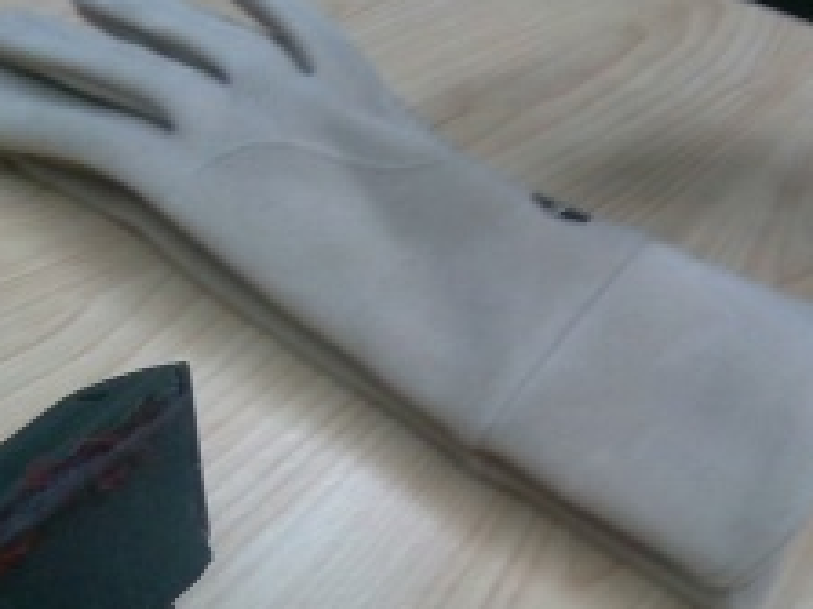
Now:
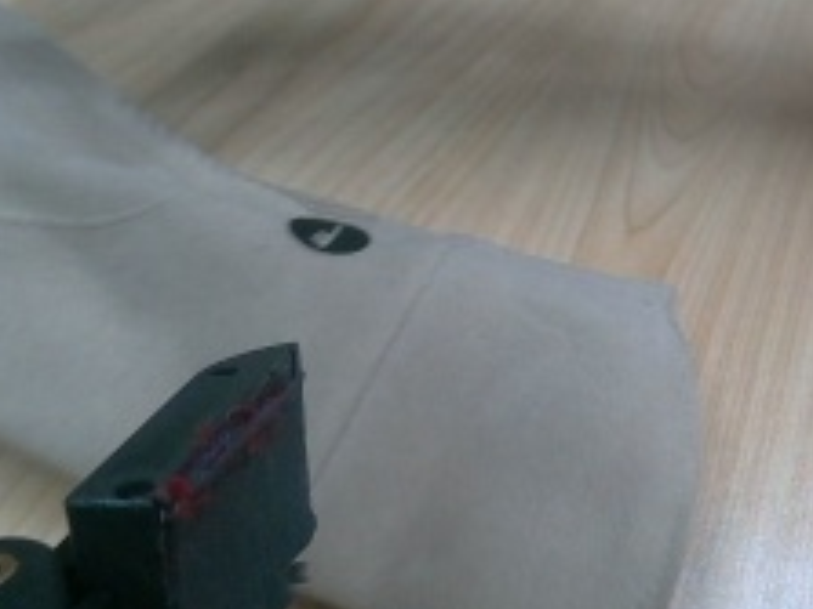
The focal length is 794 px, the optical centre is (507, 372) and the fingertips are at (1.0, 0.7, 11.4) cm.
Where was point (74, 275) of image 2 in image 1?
[363, 202]
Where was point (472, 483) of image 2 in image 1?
[649, 406]
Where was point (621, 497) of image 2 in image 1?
[773, 437]
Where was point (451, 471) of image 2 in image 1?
[635, 392]
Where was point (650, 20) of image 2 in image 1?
[812, 130]
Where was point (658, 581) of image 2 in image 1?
[801, 500]
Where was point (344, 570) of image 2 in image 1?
[540, 447]
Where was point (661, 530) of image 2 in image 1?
[806, 465]
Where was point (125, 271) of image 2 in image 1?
[402, 205]
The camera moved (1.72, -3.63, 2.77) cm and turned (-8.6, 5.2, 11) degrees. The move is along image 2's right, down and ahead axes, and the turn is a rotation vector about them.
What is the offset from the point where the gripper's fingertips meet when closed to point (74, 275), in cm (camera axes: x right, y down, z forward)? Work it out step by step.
Same point in image 1: (363, 202)
Lens distortion: small
Without the rotation = (363, 202) rotated by (8.6, -5.2, -11) degrees = (235, 108)
Parallax in y = 108 - 275 = -167 px
Pixels from centre = 108 - 372 = -264 px
Depth = (focal length · move down - pixels from centre · move ahead) / parallax = (794 · (-3.63) - (-264) · 2.77) / (-167) = (-2882.22 - (-731.28)) / (-167) = -2150.94 / (-167) = 12.9 cm
Right of the camera = (x - centre x) · depth / focal length = (74 - 507) · 12.9 / 794 = -7.0 cm
Down from the camera = (y - centre y) · depth / focal length = (275 - 372) · 12.9 / 794 = -1.6 cm
From the fingertips = (right, down, depth) - fingertips = (-7.0, -1.6, 12.9) - (1.0, 0.7, 11.4) = (-8.0, -2.3, 1.5) cm
Between the fingers? no
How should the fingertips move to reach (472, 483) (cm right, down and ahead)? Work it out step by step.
Same point in image 1: (649, 406)
Lens distortion: small
Without the rotation = (649, 406) rotated by (8.6, -5.2, -11) degrees = (569, 267)
Parallax in y = 267 - 483 = -216 px
Pixels from centre = 267 - 372 = -105 px
Depth = (focal length · move down - pixels from centre · move ahead) / parallax = (794 · (-3.63) - (-105) · 2.77) / (-216) = (-2882.22 - (-290.85)) / (-216) = -2591.37 / (-216) = 12.0 cm
Right of the camera = (x - centre x) · depth / focal length = (472 - 507) · 12.0 / 794 = -0.5 cm
Down from the camera = (y - centre y) · depth / focal length = (483 - 372) · 12.0 / 794 = 1.7 cm
From the fingertips = (right, down, depth) - fingertips = (-0.5, 1.7, 12.0) - (1.0, 0.7, 11.4) = (-1.5, 1.0, 0.6) cm
Between the fingers? maybe
